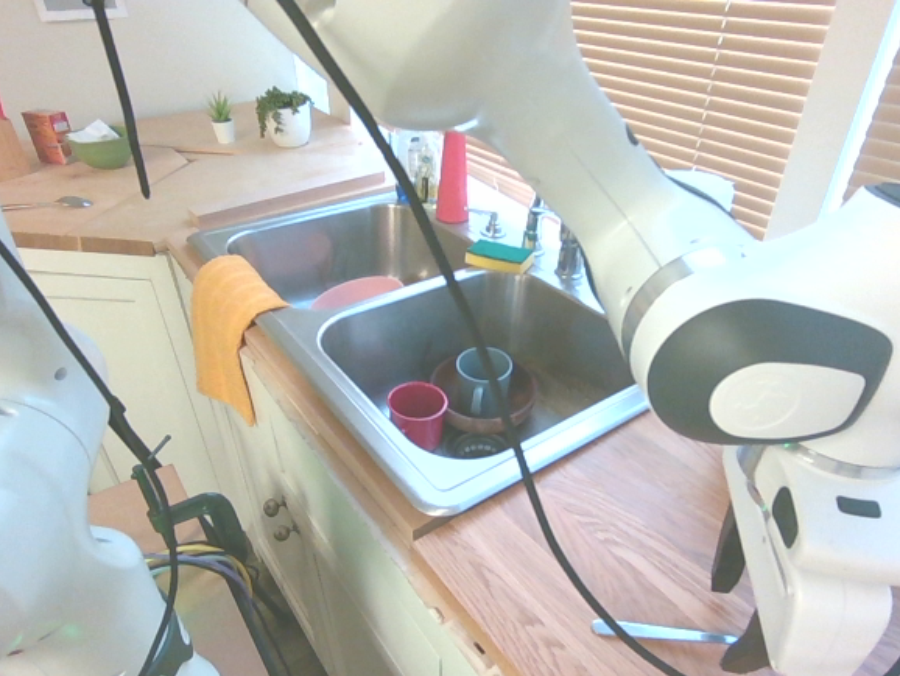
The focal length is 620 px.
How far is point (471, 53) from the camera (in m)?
0.211
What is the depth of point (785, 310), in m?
0.274
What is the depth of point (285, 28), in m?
0.217
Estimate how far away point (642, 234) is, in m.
0.355
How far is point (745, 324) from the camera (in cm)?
27.4
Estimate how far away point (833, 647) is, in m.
0.331
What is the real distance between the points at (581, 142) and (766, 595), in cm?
29.3
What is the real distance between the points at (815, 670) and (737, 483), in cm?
14.8
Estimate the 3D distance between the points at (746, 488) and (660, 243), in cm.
21.1
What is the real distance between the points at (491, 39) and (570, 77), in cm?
11.1
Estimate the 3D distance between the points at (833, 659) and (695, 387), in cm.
18.3
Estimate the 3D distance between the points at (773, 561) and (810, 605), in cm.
5.5
